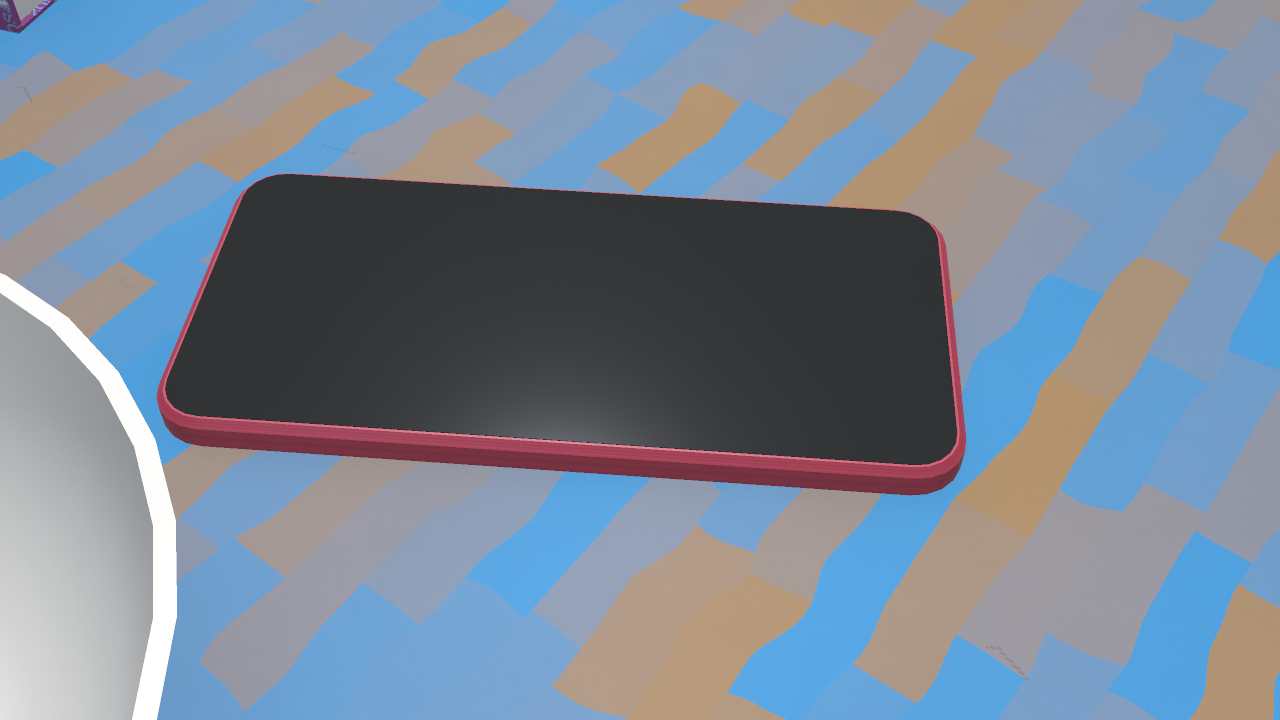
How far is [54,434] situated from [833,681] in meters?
0.133

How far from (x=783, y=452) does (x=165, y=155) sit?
167mm

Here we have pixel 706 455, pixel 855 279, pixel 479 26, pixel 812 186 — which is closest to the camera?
pixel 706 455

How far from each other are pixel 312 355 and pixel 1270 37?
0.261 meters

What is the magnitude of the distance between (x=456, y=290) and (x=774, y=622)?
9.6 cm

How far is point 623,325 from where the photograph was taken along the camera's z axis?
0.919ft

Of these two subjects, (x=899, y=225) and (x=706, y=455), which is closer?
(x=706, y=455)

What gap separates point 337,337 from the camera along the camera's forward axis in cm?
27.7

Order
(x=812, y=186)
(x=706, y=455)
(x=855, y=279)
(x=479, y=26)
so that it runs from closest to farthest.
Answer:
1. (x=706, y=455)
2. (x=855, y=279)
3. (x=812, y=186)
4. (x=479, y=26)

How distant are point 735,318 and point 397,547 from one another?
81 millimetres

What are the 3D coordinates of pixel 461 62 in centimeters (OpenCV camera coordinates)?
(-4.5, -7.5, 35.4)

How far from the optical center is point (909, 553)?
0.253 meters

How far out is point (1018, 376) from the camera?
0.283 m

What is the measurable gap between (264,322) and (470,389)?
4.6 centimetres

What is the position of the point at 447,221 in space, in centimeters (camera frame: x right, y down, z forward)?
(-4.1, -3.0, 30.1)

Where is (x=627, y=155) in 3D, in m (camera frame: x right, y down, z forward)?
(-0.003, -0.048, 0.330)

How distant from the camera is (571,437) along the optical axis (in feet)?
0.854

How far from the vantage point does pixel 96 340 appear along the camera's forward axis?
0.287 metres

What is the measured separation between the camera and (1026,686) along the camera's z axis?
0.235 meters

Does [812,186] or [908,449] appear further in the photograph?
[812,186]

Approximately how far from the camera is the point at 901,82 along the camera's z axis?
35.1cm

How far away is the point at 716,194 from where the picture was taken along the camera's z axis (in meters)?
0.320
